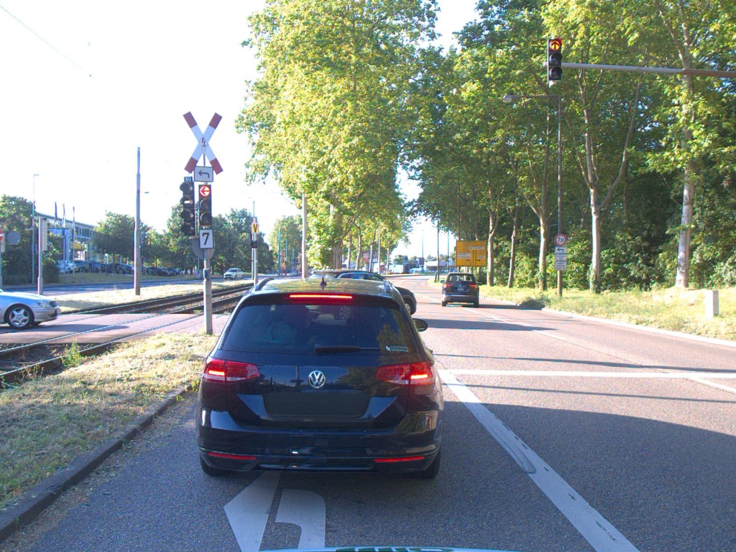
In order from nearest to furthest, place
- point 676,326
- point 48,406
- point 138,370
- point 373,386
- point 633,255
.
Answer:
point 373,386 < point 48,406 < point 138,370 < point 676,326 < point 633,255

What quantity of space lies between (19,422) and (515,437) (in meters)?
4.62

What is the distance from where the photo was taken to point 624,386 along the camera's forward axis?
409 inches

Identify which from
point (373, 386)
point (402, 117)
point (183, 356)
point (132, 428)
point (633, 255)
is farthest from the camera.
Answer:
point (633, 255)

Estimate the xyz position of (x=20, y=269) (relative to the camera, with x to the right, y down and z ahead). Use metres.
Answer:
(-33.27, -0.58, 70.43)

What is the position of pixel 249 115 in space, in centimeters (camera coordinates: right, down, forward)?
(-929, -1194, 5781)

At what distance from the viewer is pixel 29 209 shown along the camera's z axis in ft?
237

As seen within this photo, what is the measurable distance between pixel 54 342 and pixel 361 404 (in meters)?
12.6

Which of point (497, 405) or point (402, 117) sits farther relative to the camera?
point (402, 117)

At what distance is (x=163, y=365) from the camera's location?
10655mm

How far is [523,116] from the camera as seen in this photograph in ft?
165

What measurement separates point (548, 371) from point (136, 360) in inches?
254

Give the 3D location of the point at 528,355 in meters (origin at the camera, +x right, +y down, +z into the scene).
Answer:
(3.07, 1.45, 14.29)

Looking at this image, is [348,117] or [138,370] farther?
[348,117]

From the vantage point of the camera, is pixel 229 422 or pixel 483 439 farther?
pixel 483 439

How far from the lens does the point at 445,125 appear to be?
181 feet

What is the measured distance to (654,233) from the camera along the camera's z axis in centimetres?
5004

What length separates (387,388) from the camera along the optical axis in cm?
471

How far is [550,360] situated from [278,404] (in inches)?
380

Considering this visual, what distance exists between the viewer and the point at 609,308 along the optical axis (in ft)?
88.9

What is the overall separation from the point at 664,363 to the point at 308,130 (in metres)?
25.8

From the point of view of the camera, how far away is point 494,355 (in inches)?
550

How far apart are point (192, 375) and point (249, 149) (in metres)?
53.8
